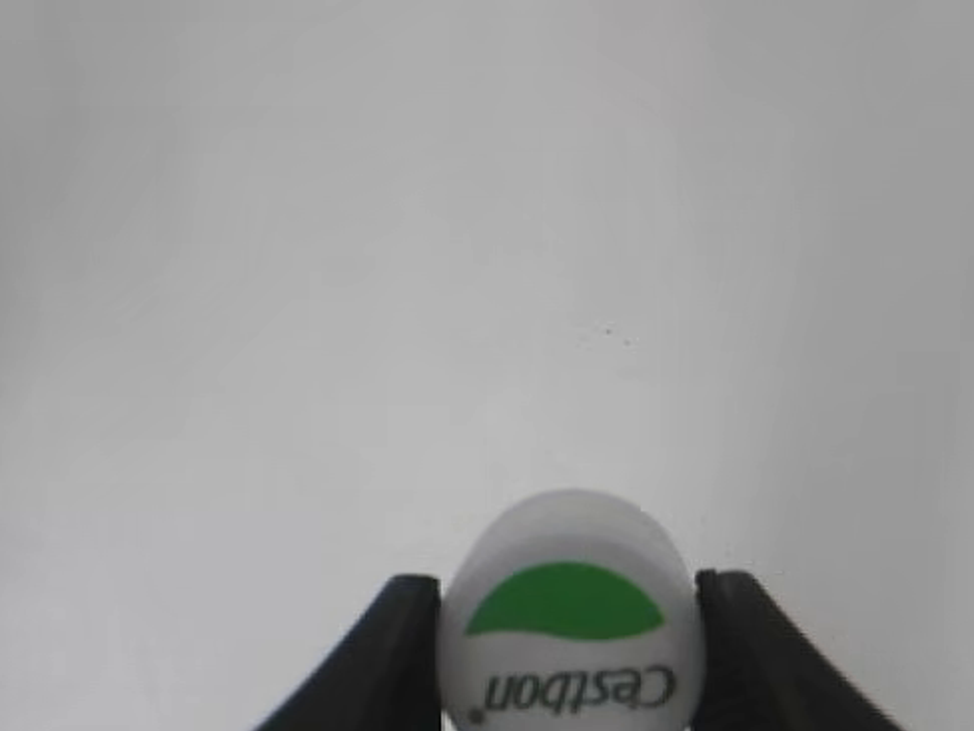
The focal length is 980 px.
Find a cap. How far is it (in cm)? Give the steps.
Location: (571, 666)
Edge pixels: (438, 640), (703, 640)
Span in the image = 703 - 438 = 265 px
Actual span ≈ 3.0 cm
Depth = focal length * actual span / span in the image = 980 * 3.0 / 265 = 11.1 cm
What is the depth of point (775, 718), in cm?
8.5
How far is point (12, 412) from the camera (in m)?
0.26
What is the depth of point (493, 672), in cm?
10.8
